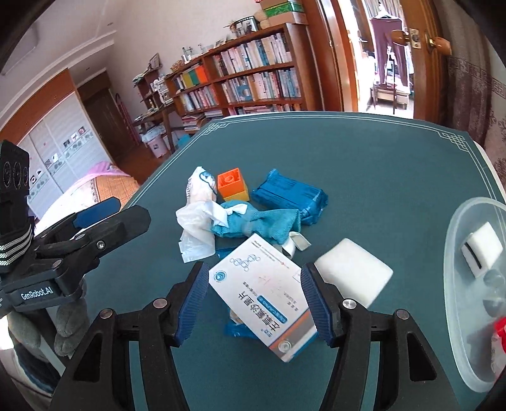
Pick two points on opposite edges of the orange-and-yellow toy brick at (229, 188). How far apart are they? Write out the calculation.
Real size ≈ 3.7 cm
Edges: (218, 192), (245, 183)
Size in the image = sqrt((245 - 218)^2 + (192 - 183)^2) = 28 px
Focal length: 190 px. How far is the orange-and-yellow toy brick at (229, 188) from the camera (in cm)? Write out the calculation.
Distance = focal length * real size / size in the image = 190 * 3.7 / 28 = 25.1 cm
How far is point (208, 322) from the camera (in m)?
0.17
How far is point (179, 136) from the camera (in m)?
2.41
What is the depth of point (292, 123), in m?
0.41
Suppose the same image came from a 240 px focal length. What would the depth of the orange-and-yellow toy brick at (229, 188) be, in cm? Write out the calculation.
Distance = focal length * real size / size in the image = 240 * 3.7 / 28 = 31.7 cm
